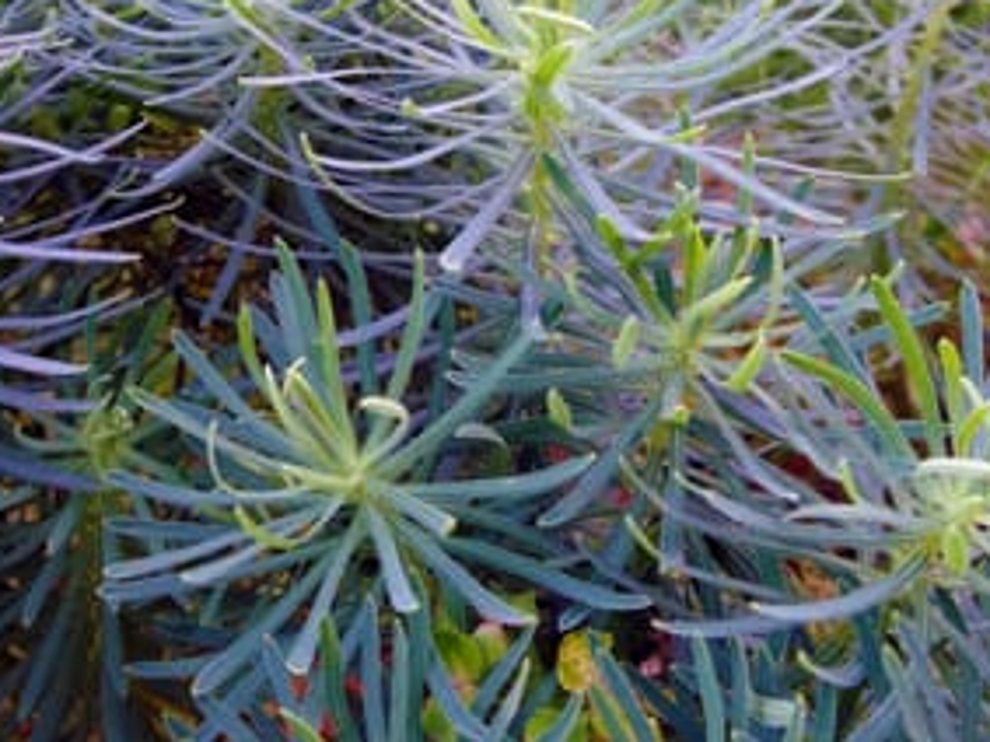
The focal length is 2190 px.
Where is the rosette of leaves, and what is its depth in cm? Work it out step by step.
Position in the image: (337, 491)
Opposite edges: (120, 526), (582, 463)
Span in the image = √((582 − 120)² + (526 − 463)²) = 466 px
True span ≈ 6.1 cm
Distance = focal length × true span ÷ span in the image = 2190 × 6.1 ÷ 466 = 28.7 cm
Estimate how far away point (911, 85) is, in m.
0.368
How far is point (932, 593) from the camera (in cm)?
27.8
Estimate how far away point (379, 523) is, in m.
0.277
